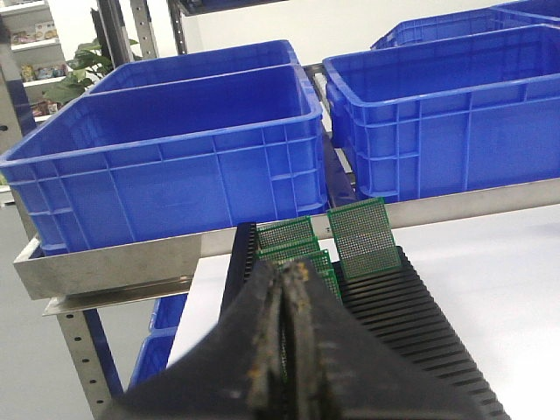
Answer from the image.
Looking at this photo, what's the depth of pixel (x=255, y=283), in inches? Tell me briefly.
Somewhere near 4.0 in.
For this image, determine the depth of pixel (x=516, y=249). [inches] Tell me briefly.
It's 19.6 in away.
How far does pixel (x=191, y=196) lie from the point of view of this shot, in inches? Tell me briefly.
Approximately 22.8 in.
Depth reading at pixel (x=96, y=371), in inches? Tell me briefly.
32.5 in.
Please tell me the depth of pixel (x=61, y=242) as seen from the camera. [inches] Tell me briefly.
Around 23.7 in.
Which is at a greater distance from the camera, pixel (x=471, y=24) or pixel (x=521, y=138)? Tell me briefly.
Pixel (x=471, y=24) is more distant.
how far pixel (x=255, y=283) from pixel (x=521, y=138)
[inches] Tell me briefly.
Estimated: 22.7 in.
